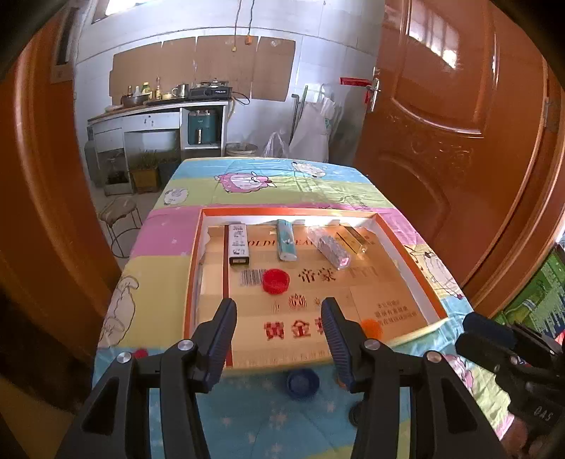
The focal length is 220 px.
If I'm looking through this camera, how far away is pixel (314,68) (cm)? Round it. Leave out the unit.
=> 151
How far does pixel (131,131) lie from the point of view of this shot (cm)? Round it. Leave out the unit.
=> 120
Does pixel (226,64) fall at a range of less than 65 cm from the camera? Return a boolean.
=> False
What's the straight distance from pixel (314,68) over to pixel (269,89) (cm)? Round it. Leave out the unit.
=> 49
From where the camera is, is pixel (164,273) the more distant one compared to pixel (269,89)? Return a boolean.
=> False
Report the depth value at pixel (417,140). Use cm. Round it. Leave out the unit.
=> 61
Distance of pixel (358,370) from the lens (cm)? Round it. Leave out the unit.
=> 7
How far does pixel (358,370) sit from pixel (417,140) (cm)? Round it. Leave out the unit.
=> 85
